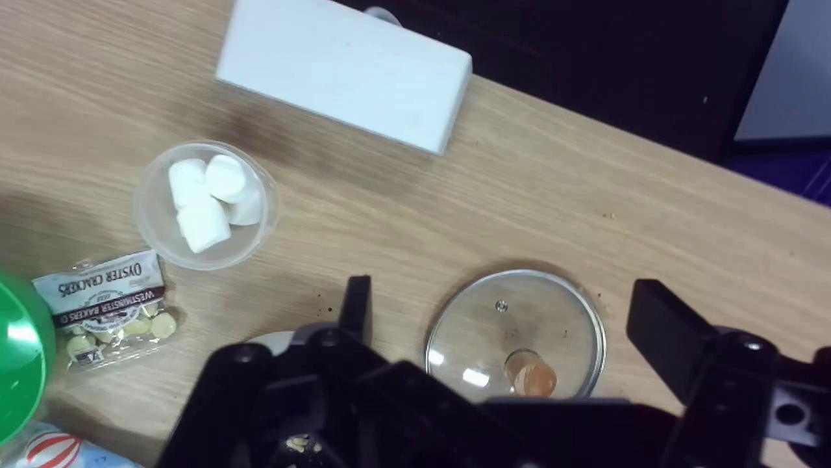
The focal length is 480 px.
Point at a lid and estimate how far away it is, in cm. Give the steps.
Position in the image: (520, 311)
Endpoints: (428, 338), (603, 330)
Size in the image = √((603 − 428)² + (338 − 330)²) = 175 px
Actual size ≈ 16.6 cm
Depth = focal length × actual size / size in the image = 480 × 16.6 / 175 = 45.5 cm
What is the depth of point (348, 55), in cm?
33.0
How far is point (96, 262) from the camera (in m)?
0.388
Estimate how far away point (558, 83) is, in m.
1.180
